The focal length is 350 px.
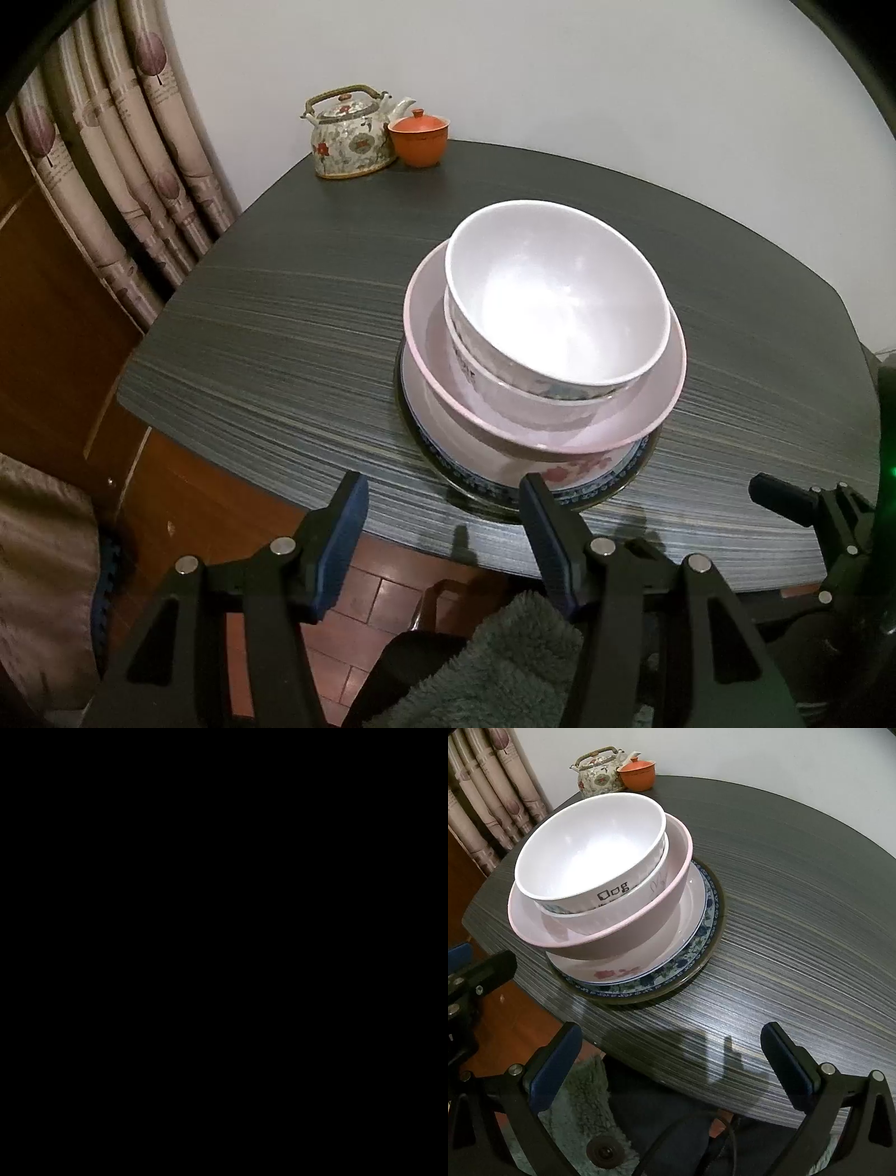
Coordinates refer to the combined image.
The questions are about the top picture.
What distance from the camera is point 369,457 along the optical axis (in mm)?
207

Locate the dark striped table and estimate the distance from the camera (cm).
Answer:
(269, 335), 25.0 cm

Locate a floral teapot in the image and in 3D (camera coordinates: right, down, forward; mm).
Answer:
[350, 137], at (-116, -315, 344)

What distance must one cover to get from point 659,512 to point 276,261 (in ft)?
1.211

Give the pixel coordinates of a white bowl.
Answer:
(554, 302)

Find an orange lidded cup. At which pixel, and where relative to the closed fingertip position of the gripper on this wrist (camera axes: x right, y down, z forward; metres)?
[419,137], offset (-0.029, -0.338, 0.211)

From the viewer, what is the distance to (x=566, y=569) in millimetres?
69

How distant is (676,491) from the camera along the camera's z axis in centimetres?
17.6

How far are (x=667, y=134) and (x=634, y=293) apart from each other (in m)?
0.431

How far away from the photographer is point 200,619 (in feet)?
0.158

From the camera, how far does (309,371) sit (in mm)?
234

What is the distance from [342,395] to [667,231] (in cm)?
38.9

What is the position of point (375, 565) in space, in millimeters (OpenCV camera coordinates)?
(-146, 377, 679)

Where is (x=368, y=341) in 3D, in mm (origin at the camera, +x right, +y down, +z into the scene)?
(-53, -35, 245)

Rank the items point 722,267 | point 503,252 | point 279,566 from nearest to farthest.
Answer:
point 279,566, point 503,252, point 722,267

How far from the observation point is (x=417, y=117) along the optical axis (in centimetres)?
34.5

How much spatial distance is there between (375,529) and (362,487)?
9.7cm

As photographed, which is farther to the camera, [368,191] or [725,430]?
[368,191]

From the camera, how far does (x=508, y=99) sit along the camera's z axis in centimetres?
36.8

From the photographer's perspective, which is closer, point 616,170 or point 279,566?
point 279,566

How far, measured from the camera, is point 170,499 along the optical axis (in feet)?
2.428
